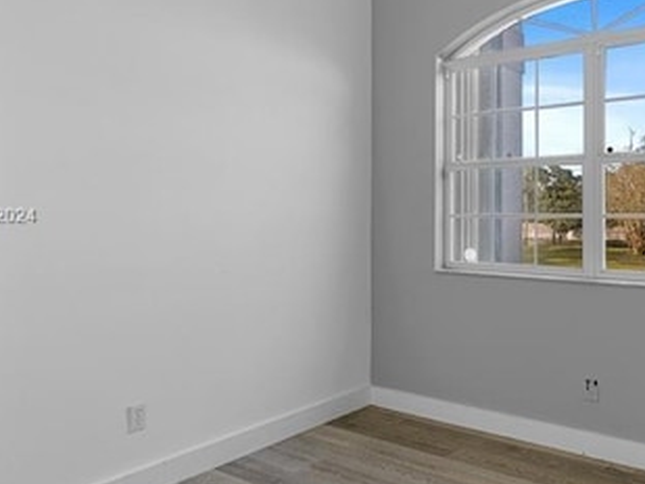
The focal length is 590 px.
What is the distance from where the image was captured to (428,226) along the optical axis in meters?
3.69

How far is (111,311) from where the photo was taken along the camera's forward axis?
281cm

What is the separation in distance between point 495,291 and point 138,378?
6.27 feet

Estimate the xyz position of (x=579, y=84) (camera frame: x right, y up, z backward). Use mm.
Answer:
(1441, 885, -3082)

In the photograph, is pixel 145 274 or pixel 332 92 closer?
pixel 145 274

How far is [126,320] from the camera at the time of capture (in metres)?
2.86

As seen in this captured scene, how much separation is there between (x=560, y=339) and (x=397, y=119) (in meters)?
1.72

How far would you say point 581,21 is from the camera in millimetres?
3048

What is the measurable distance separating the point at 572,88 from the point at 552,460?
2.02 m

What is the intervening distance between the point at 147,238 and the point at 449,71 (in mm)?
2071

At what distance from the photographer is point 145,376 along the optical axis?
116 inches

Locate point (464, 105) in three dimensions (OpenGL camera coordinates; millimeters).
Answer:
(921, 878, -3660)

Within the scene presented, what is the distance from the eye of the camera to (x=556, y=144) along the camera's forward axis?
10.5ft

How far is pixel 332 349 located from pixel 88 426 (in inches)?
58.2

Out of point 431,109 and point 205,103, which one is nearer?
point 205,103

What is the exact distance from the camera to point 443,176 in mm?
3703

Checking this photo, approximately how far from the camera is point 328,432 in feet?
11.7

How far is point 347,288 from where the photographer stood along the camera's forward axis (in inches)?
153

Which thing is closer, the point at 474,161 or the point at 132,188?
the point at 132,188

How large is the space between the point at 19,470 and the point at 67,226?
95 cm

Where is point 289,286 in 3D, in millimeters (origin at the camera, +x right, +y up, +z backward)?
(-161, -253, -3530)
